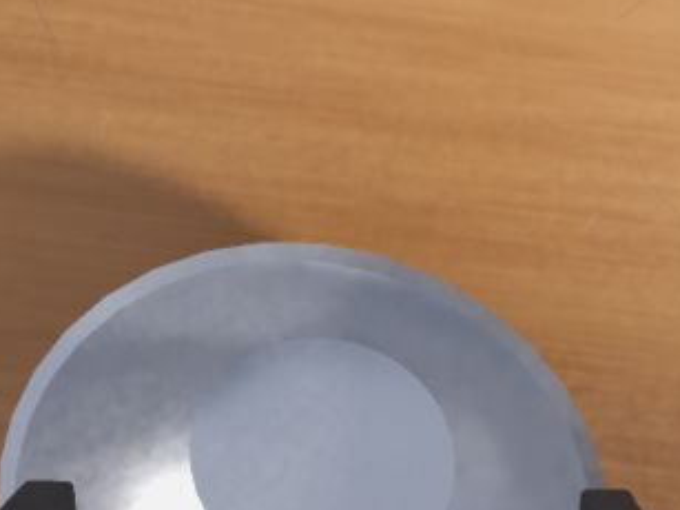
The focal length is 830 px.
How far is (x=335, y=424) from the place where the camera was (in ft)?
0.580

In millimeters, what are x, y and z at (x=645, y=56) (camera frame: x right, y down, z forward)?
(59, -38, 159)

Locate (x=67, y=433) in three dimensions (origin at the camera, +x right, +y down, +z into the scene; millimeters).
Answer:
(-52, 34, 160)

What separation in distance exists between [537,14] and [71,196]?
0.100 m

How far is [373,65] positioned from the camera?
165mm

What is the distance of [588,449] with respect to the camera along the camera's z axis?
13.8 centimetres

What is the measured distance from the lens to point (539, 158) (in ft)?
0.541

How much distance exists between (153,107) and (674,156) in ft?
0.341

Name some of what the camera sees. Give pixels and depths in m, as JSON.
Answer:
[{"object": "bowl", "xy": [308, 504], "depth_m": 0.181}]

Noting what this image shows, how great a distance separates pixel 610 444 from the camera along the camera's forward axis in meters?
0.175

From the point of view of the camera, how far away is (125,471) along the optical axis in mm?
174

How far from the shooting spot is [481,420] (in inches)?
6.56

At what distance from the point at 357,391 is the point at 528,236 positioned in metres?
0.048

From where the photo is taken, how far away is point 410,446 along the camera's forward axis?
0.578 feet
